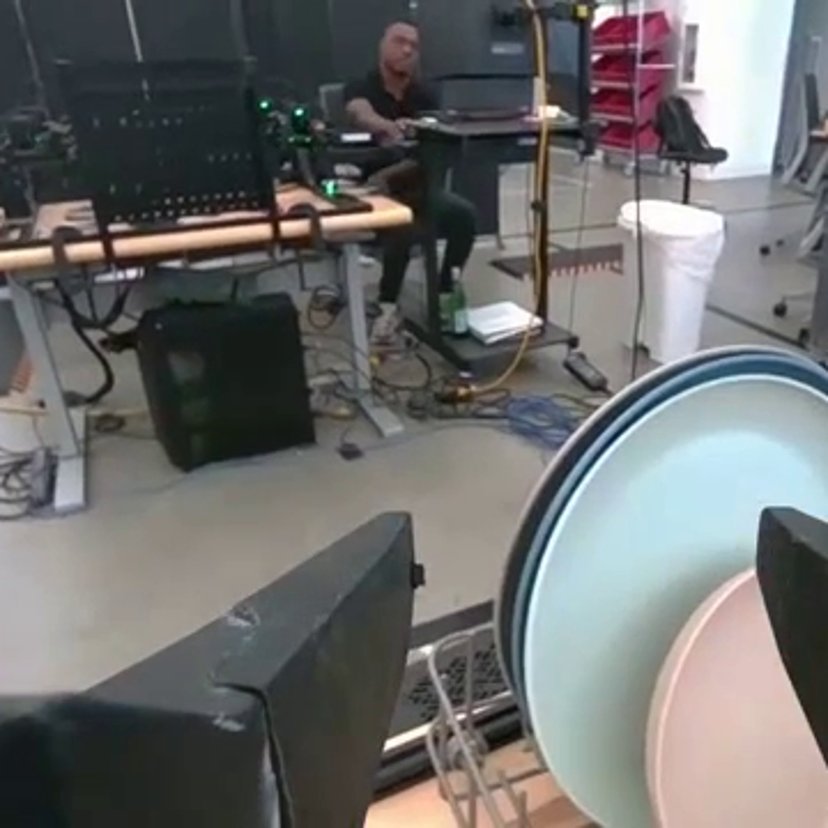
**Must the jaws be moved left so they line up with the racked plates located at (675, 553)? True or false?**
false

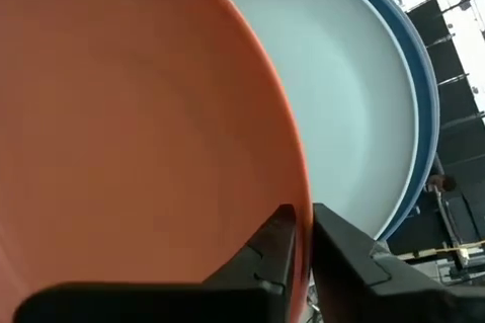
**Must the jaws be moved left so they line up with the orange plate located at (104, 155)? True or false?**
true

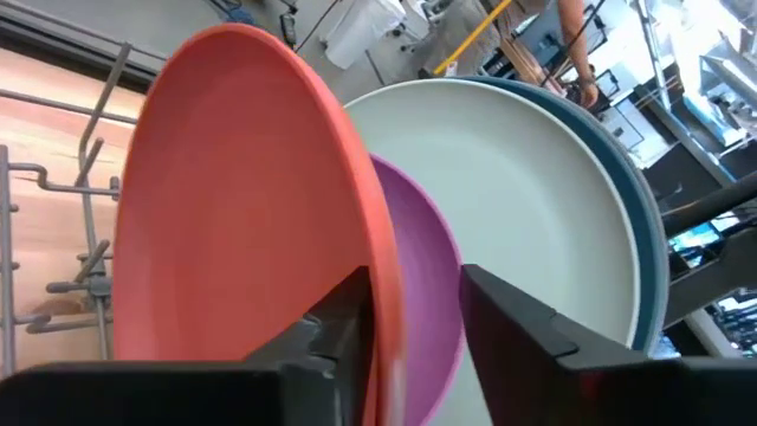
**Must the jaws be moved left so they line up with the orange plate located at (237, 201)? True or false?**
true

